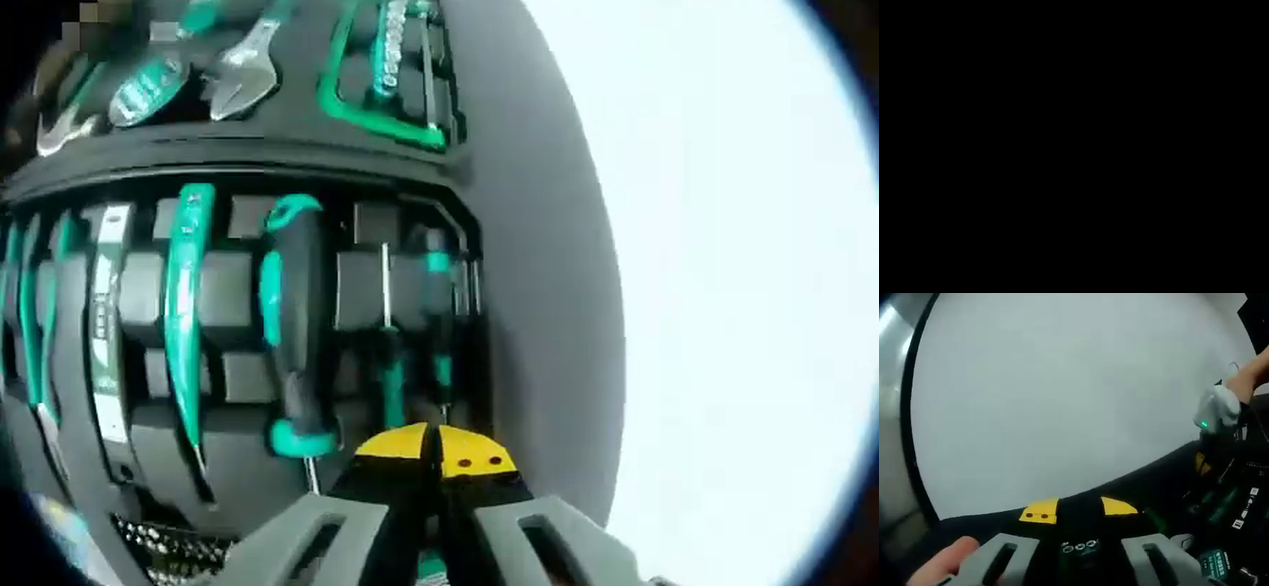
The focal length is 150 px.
measured depth of pixel (1081, 465): 48.1cm
true distance pixel (1177, 440) to the smooth white table at pixel (1065, 382): 52.0cm
nearest pick (the smooth white table at pixel (1065, 382), pixel (1177, 440)): the smooth white table at pixel (1065, 382)
pixel (1027, 480) depth (from camera): 45.5cm
viewer distance to pixel (1199, 369): 56.5cm
viewer distance to pixel (999, 334): 41.0cm
